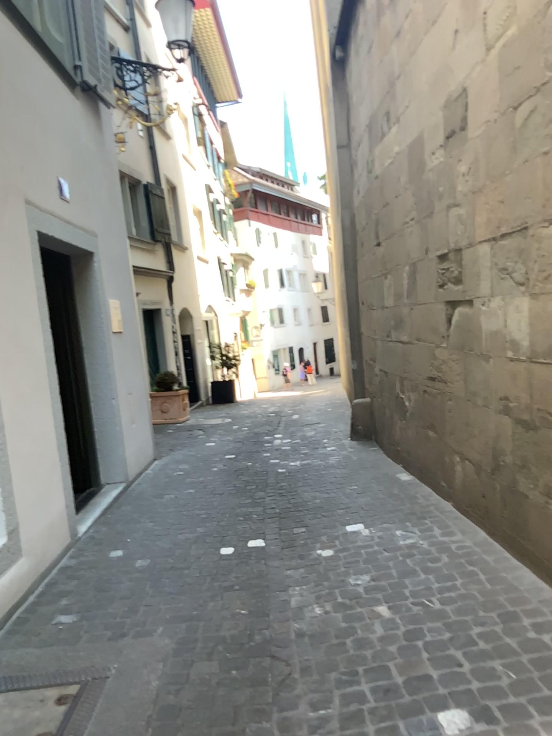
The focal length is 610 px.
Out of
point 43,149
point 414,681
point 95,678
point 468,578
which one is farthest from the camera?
point 43,149

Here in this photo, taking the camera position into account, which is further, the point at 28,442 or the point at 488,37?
the point at 28,442

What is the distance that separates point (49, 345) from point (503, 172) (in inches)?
113

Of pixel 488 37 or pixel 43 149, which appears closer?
pixel 488 37

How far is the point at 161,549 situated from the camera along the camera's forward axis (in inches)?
152

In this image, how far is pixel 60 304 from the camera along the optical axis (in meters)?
4.93

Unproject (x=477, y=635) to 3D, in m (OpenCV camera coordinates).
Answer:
(0.79, 1.07, 2.43)

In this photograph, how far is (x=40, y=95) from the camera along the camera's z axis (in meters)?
4.33

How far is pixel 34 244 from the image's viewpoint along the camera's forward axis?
3.85 metres

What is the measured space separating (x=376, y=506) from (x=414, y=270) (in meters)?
1.71

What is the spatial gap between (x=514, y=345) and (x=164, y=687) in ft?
6.95

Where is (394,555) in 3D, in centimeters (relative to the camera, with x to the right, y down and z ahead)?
(64, 104, 336)

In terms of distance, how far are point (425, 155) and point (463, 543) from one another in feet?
8.08

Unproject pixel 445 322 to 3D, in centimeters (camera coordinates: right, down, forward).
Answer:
(107, -28, 390)

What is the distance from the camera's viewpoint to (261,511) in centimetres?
450

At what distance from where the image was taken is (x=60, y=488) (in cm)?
390

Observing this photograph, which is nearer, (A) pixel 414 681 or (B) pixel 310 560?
(A) pixel 414 681

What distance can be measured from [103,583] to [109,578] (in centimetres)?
8

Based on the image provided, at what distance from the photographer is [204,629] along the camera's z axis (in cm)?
275

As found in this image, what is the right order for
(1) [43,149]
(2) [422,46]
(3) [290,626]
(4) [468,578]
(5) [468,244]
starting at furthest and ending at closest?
(1) [43,149] > (2) [422,46] > (5) [468,244] > (4) [468,578] > (3) [290,626]

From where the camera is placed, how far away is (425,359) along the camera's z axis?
437 centimetres

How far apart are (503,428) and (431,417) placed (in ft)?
3.87

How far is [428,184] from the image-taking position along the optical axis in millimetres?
4027
